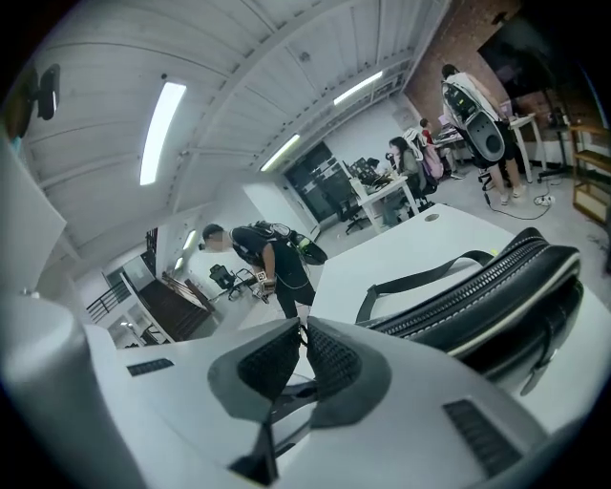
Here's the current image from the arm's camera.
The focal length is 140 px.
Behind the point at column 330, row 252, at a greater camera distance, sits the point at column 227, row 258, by 109 cm.
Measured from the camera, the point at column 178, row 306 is 367 cm away.
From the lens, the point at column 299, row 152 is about 383 cm away.
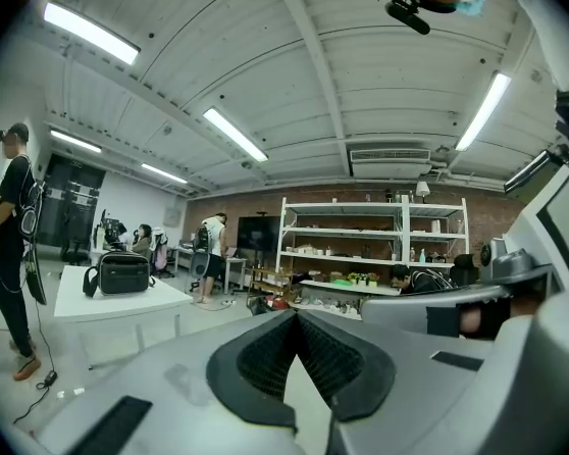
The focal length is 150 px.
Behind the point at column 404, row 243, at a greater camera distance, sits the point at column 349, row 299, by 58 cm.
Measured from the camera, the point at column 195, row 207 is 501 cm away.
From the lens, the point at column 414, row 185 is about 235 cm away.
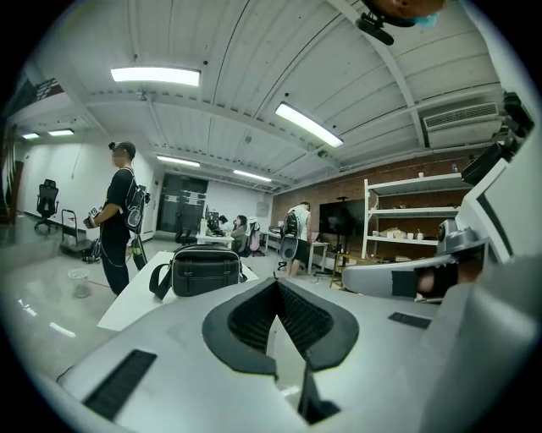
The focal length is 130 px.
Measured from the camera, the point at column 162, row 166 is 344 cm away.
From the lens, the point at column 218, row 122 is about 198 cm away.
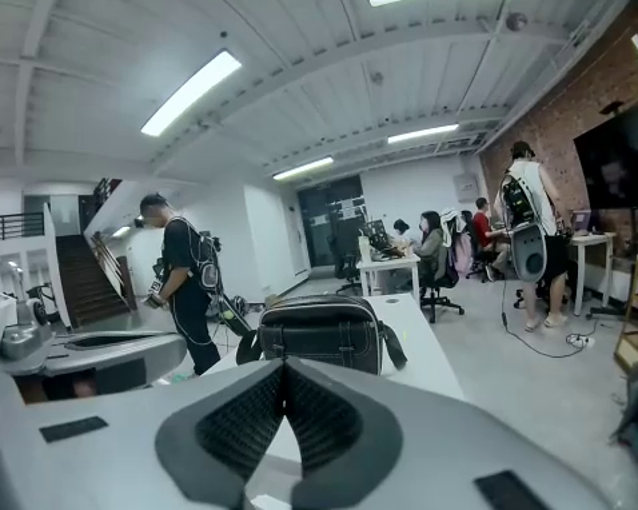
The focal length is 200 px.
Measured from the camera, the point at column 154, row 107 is 144 cm away.
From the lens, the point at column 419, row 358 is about 42 cm away.
